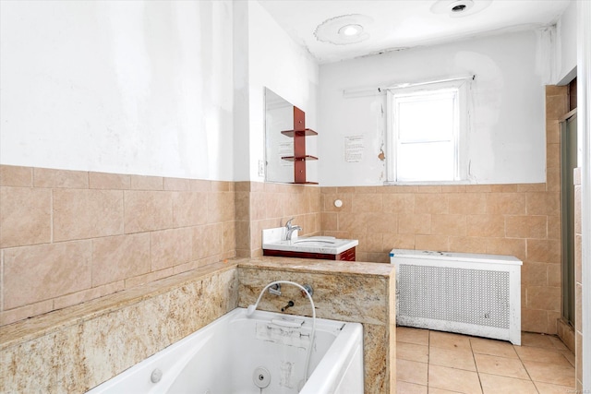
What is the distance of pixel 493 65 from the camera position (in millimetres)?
3180

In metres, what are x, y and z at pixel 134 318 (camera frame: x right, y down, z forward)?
(-0.71, 0.53, 1.49)

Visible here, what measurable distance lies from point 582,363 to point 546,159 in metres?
1.99

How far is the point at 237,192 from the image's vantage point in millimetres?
2529

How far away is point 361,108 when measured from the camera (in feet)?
12.0

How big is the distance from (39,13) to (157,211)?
98 cm

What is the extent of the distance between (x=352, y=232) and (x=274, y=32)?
211cm

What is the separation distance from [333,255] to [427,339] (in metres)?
1.28

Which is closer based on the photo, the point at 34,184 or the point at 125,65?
the point at 34,184

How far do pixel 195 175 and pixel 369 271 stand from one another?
1211 millimetres

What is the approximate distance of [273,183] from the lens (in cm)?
281

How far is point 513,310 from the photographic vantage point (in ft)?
9.43

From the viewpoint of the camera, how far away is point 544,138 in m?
3.04

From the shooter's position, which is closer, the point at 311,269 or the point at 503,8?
the point at 311,269

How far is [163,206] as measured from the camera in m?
1.88

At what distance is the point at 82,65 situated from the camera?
1448 millimetres

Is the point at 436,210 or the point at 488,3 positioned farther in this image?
the point at 436,210

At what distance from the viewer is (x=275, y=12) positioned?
8.96 ft

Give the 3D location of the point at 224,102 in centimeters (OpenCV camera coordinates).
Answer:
(-51, -68, 245)

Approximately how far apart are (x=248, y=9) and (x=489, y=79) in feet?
7.53

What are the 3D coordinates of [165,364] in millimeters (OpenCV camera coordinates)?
(-598, 774, 1567)

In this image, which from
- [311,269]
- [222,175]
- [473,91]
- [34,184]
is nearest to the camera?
[34,184]

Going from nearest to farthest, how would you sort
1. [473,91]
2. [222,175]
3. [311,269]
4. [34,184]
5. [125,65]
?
[34,184]
[125,65]
[311,269]
[222,175]
[473,91]
